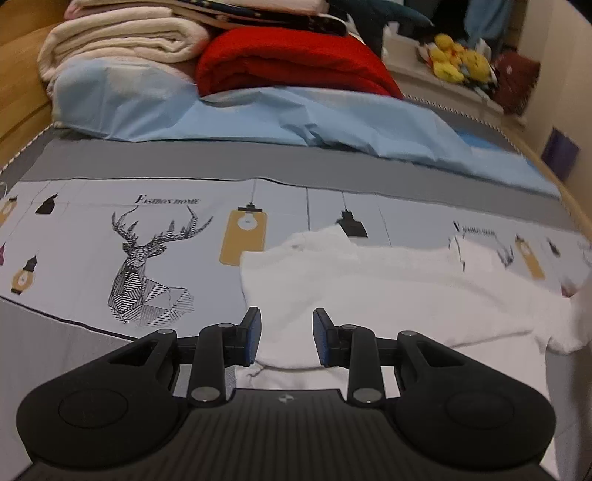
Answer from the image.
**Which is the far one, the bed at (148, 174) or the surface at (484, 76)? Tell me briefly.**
Looks like the surface at (484, 76).

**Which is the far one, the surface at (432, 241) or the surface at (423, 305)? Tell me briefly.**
Looks like the surface at (432, 241).

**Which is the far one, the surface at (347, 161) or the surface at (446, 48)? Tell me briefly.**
Looks like the surface at (446, 48).

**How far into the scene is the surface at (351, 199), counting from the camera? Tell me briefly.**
Somewhere near 19.6 inches.

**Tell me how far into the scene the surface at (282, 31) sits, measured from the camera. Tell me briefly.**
Roughly 21.8 inches.

